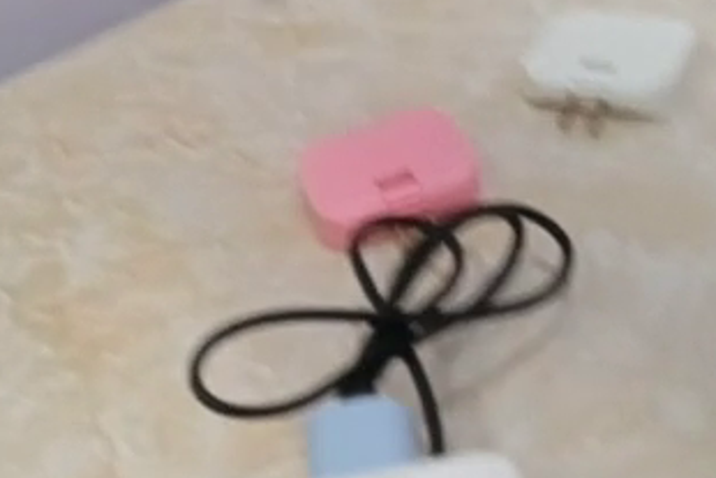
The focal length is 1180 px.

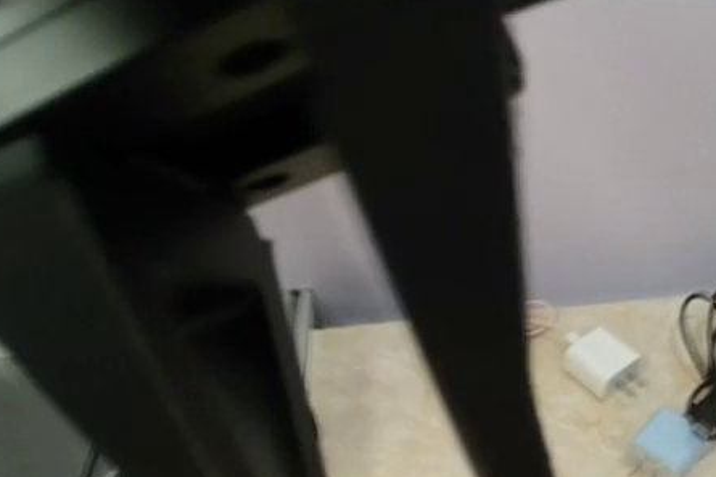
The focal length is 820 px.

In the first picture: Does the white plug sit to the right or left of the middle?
right

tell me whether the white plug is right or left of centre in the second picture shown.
right

